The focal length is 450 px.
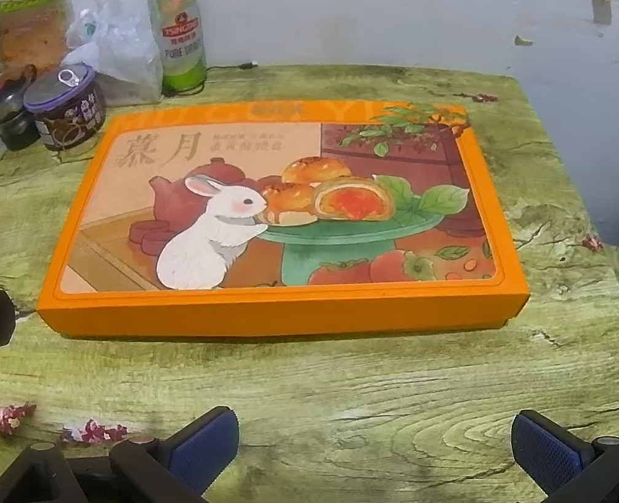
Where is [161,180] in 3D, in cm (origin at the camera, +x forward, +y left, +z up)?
(39.9, 13.4, 6.5)

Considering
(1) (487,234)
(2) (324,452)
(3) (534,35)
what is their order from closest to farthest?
(2) (324,452) → (1) (487,234) → (3) (534,35)

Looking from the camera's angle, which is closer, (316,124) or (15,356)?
(15,356)

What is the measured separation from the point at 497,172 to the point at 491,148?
0.147 ft

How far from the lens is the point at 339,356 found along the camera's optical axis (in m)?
0.349

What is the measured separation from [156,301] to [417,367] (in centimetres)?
20.3

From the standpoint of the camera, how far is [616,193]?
2.612 feet

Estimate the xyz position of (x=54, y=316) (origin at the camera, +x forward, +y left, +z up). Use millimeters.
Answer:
(327, 206, -46)

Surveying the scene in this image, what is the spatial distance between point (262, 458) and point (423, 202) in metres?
0.238

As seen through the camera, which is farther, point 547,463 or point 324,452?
point 324,452

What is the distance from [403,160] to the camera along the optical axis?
0.406 meters

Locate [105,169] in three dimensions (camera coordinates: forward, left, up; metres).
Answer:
(0.413, 0.199, 0.082)

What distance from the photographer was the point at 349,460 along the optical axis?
0.298 m

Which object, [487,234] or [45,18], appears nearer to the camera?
[487,234]

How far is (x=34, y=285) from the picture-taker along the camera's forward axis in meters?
0.403

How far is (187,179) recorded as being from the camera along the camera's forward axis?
0.399 meters

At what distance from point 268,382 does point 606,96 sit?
69.6 centimetres

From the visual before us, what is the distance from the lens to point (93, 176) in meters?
0.409

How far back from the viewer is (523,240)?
1.386ft

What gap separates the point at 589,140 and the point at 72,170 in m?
0.813

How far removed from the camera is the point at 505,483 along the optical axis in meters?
0.278

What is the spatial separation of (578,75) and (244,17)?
0.511 meters

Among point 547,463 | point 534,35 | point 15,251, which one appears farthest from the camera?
point 534,35
